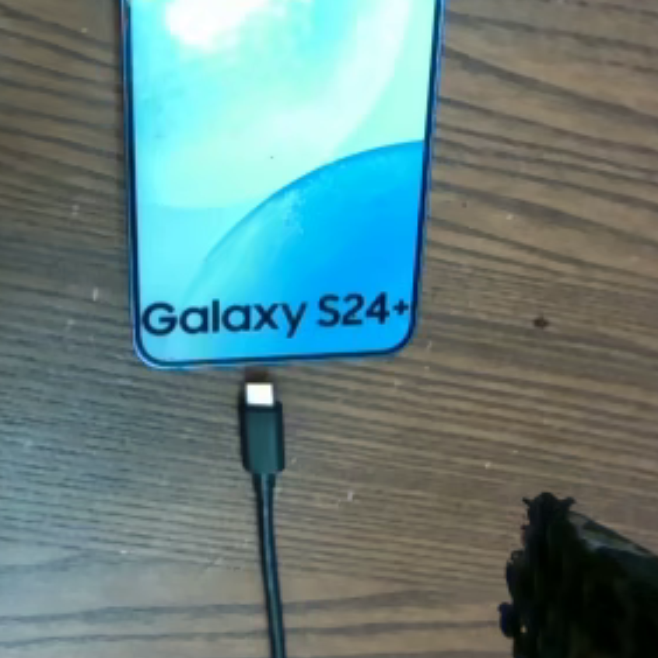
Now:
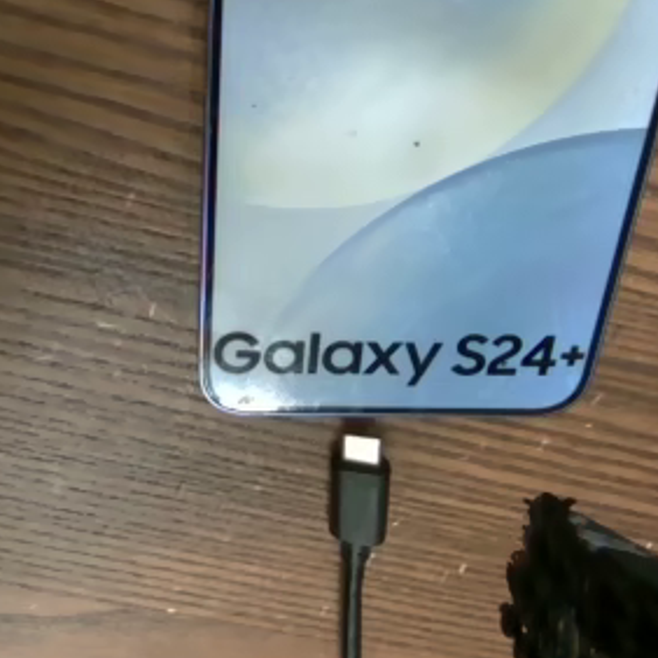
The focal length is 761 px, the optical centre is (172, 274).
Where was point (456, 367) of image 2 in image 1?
[319, 321]
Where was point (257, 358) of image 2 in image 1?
[175, 322]
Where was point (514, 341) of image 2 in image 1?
[358, 298]
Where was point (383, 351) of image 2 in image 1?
[266, 311]
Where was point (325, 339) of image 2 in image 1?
[223, 304]
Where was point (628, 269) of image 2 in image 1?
[433, 243]
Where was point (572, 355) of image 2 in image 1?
[400, 307]
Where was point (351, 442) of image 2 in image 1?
[251, 389]
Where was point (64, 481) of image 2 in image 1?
[32, 441]
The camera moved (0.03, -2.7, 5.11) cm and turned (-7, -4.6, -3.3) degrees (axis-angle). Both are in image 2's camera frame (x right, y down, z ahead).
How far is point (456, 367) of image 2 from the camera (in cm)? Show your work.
Same point in image 1: (319, 321)
Lens distortion: small
Without the rotation = (319, 321) rotated by (7, 4.6, 3.3) degrees = (383, 238)
Shift in y = 238 − 367 = -129 px
Pixels from centre = 238 − 274 = -36 px
Depth = (focal length × move down − pixels from centre × move ahead) / shift = (761 × (-2.7) − (-36) × 5.11) / (-129) = (-2054.7 − (-183.96)) / (-129) = -1870.74 / (-129) = 14.5 cm
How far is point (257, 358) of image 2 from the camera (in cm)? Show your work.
Same point in image 1: (175, 322)
Lens distortion: small
Without the rotation = (175, 322) rotated by (7, 4.6, 3.3) degrees = (236, 231)
Shift in y = 231 − 358 = -127 px
Pixels from centre = 231 − 274 = -43 px
Depth = (focal length × move down − pixels from centre × move ahead) / shift = (761 × (-2.7) − (-43) × 5.11) / (-127) = (-2054.7 − (-219.73)) / (-127) = -1834.97 / (-127) = 14.4 cm
